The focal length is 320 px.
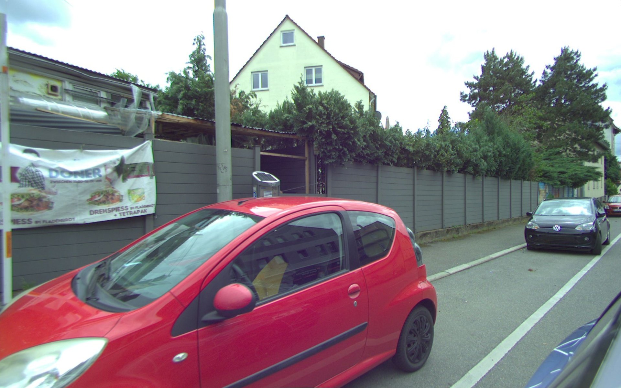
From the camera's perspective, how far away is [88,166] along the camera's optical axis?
12.8ft

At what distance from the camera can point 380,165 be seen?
26.3 ft

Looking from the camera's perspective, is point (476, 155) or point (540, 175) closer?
point (476, 155)

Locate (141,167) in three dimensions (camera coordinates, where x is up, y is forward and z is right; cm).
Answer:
(31, 439, -225)

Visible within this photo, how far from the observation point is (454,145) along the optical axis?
11.0 m

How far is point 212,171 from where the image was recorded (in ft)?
16.9

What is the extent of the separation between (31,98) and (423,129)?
32.9 feet

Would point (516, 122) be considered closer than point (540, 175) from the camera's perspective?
No

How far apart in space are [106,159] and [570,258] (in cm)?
957

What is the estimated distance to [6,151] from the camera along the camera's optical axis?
335cm

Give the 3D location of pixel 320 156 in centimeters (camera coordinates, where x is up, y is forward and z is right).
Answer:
(69, 675, 30)

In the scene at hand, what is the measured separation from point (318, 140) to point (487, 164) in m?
9.21

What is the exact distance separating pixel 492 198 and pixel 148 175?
43.7 feet

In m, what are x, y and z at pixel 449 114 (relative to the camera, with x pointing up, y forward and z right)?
(8.44, 37.34, 16.60)

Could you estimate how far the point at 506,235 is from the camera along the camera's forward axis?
11.2 metres

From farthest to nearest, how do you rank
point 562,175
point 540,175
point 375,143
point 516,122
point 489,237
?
point 516,122 > point 562,175 > point 540,175 > point 489,237 > point 375,143

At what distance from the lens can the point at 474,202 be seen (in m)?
12.2

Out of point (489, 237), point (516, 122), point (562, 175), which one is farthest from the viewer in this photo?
point (516, 122)

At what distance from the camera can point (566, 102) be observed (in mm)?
25399

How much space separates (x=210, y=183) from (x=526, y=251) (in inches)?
333

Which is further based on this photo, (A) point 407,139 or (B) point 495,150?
(B) point 495,150

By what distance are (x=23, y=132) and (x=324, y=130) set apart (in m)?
4.44

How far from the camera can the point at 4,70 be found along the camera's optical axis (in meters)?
3.13
